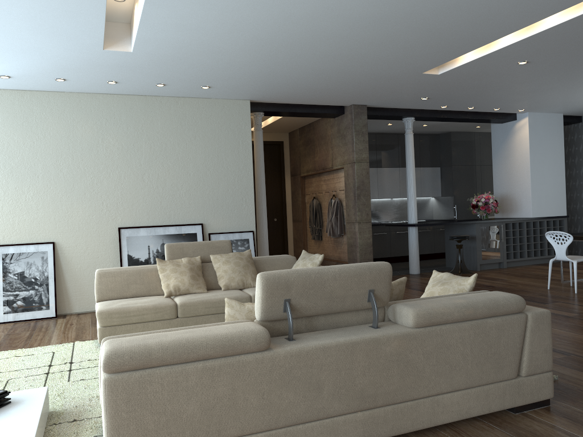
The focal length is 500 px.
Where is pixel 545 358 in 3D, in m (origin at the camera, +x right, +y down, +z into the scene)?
(1.52, 0.84, 3.03)

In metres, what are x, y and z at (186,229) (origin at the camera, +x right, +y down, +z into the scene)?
(-1.53, 0.16, 7.35)

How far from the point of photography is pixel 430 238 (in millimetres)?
11703

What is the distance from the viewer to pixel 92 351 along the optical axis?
4.72 m

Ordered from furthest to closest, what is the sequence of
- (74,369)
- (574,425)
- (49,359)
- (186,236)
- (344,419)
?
(186,236) > (49,359) > (74,369) > (574,425) > (344,419)

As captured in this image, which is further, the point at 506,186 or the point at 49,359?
the point at 506,186

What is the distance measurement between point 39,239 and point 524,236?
851 cm

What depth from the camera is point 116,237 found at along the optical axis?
7025mm

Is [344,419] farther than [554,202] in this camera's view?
No

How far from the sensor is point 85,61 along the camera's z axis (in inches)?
218

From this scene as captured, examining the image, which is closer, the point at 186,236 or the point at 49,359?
the point at 49,359

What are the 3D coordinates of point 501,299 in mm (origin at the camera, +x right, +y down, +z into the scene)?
(1222, 472, 2940)

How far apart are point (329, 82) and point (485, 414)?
4972mm

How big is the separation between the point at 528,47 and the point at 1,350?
6.47m

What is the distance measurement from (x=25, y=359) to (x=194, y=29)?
11.1ft

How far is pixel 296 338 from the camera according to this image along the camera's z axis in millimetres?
2611

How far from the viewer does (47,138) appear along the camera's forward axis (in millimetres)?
6709

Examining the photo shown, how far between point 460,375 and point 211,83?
511 cm

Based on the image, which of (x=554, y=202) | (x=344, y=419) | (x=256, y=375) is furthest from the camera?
(x=554, y=202)

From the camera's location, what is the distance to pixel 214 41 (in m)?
5.07

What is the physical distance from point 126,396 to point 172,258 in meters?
3.74

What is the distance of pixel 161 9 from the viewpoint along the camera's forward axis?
4.24m

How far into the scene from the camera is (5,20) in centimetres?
433
